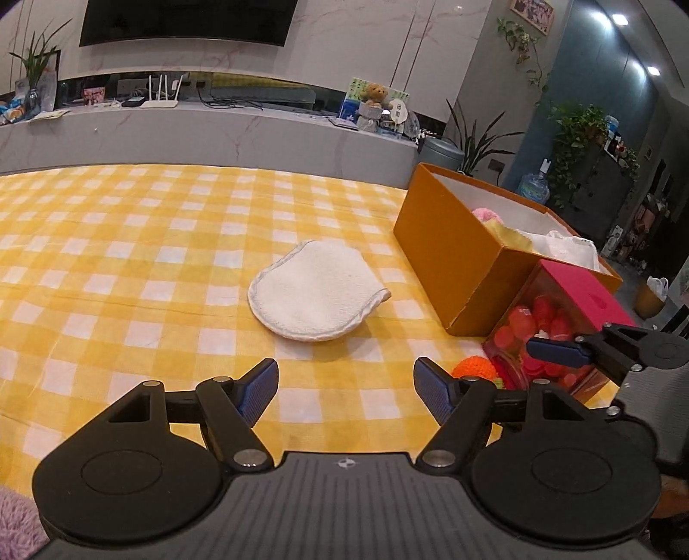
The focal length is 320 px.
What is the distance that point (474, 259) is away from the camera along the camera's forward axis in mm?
297

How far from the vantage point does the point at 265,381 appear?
4.79 inches

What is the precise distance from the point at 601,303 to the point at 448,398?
0.265m

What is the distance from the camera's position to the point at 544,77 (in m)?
1.693

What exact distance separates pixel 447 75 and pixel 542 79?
2.869 feet

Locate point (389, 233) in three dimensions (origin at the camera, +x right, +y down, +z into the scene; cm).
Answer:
(6.4, -8.1, 47.1)

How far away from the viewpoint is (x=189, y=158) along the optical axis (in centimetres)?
144.6

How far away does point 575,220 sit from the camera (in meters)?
2.334

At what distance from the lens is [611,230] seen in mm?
2538

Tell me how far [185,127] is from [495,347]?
1653 millimetres

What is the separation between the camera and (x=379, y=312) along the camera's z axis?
325 millimetres

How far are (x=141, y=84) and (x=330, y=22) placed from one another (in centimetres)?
111.2

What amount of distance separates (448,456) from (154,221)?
39.0 centimetres

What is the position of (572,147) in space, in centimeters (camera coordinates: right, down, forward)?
(186.2, -115.5, 195.6)

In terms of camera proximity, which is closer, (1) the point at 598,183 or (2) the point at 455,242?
(2) the point at 455,242

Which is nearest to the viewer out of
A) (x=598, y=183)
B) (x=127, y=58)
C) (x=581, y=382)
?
(x=581, y=382)

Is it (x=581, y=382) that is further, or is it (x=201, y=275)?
(x=201, y=275)

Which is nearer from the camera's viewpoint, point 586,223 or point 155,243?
point 155,243

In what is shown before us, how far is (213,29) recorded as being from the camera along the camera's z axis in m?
1.128

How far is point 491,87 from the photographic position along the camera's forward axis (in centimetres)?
174.9

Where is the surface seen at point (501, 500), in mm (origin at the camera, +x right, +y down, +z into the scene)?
(29, 40, 45)

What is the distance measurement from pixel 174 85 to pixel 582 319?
1.927 meters

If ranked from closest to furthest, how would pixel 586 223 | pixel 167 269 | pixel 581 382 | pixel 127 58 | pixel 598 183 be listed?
pixel 581 382, pixel 167 269, pixel 127 58, pixel 598 183, pixel 586 223
